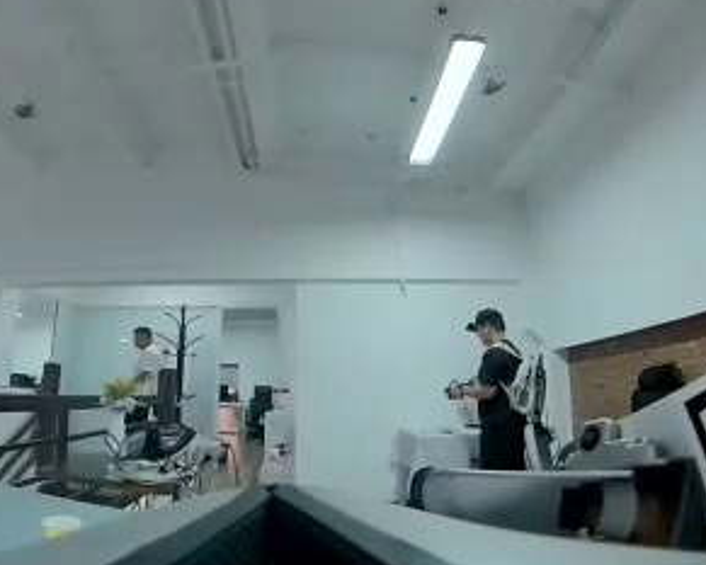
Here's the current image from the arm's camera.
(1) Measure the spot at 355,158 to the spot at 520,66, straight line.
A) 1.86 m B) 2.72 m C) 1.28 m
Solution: A
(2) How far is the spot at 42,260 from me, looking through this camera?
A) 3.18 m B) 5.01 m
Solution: A
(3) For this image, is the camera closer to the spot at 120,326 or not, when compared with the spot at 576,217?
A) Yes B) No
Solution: B
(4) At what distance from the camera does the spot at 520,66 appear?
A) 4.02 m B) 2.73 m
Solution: B
